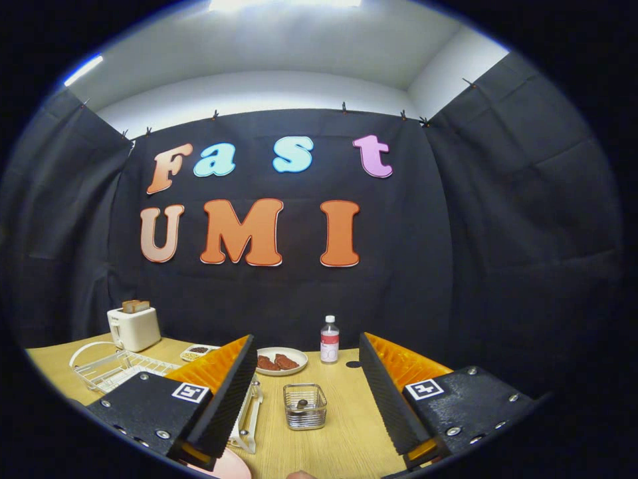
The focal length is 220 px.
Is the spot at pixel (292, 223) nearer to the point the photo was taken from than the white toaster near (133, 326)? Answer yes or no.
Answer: no
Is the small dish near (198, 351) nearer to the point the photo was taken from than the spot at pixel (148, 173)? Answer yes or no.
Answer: yes
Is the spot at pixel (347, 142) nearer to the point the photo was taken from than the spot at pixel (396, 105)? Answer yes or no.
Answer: yes
